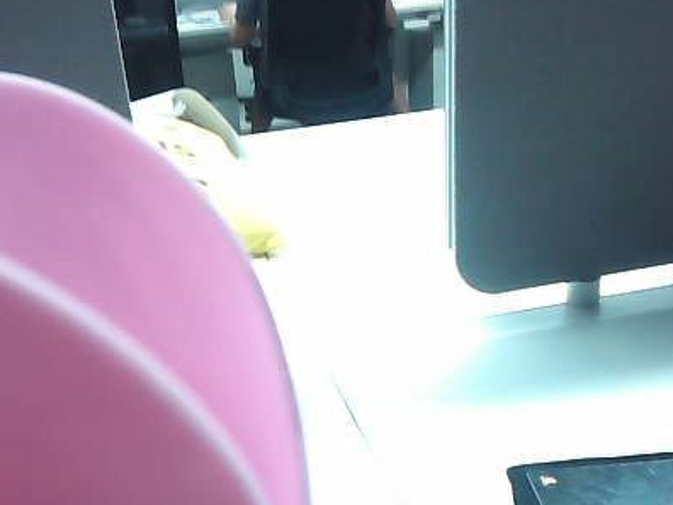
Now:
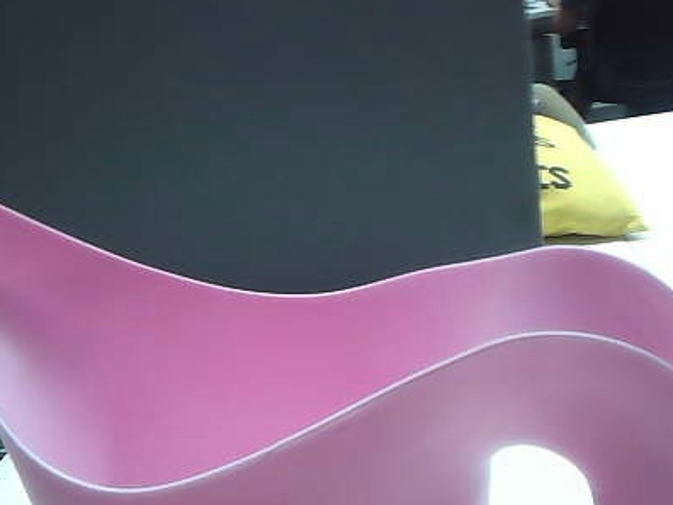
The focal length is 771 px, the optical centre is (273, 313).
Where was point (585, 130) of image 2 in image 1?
[234, 139]
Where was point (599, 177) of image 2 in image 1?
[236, 188]
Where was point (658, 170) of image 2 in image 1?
[303, 183]
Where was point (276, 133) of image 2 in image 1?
out of view
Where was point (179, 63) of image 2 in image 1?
out of view
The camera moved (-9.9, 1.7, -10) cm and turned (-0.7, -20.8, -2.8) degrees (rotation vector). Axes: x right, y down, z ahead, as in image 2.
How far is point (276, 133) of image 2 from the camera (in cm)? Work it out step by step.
In image 1: out of view, so can't triangulate
Depth by eye ≈ 58.2 cm
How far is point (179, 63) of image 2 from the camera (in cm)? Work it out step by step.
In image 1: out of view, so can't triangulate
Depth by eye ≈ 57.0 cm
